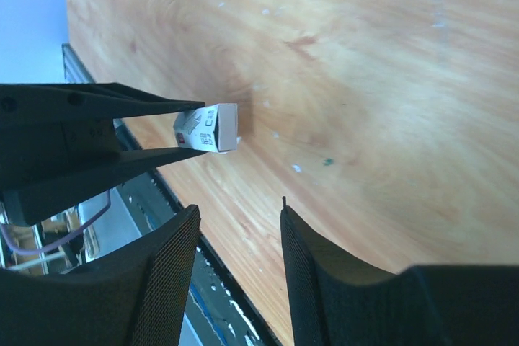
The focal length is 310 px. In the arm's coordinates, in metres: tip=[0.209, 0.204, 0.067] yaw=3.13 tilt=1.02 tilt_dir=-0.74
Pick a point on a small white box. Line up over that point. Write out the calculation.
Small white box: pixel (204, 125)
Going straight down, the gripper lands at: (314, 188)
Error right in the picture ≈ -0.064 m
Error up in the picture ≈ 0.034 m
Picture right, in the arm's axes = (cos(yaw), sin(yaw)) = (cos(3.13), sin(3.13)) = (-1.000, 0.012)
Picture up, in the arm's axes = (-sin(yaw), cos(yaw)) = (-0.012, -1.000)
Move = error right × picture right + error up × picture up = -0.064 × (-1.000, 0.012) + 0.034 × (-0.012, -1.000) = (0.064, -0.035) m
Target = tip + move = (0.209, 0.204) + (0.064, -0.035) = (0.273, 0.169) m
Length of the move = √(0.064² + (-0.035)²) = 0.073 m
Lined up to begin with (within 0.02 m)? 0.073 ≥ 0.02, so no
